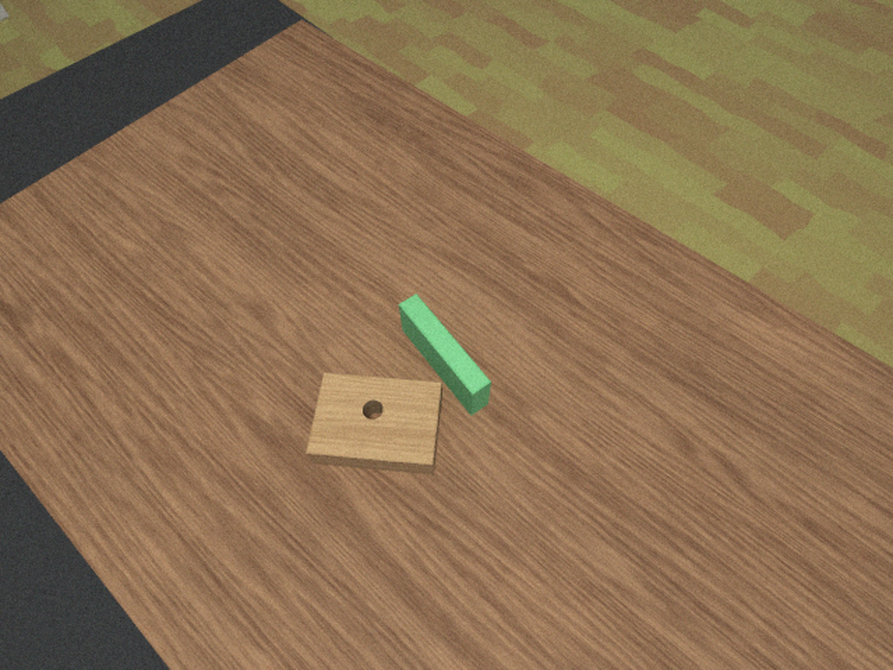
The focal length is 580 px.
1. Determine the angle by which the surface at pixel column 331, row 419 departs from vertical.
90°
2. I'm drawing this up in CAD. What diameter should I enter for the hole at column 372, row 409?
0.010 meters
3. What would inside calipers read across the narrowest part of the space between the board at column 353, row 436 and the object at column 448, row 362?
0.005 meters
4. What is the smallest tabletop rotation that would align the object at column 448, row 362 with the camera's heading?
35°
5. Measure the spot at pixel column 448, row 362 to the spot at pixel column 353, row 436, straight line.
0.059 meters
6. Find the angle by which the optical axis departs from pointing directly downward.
29°
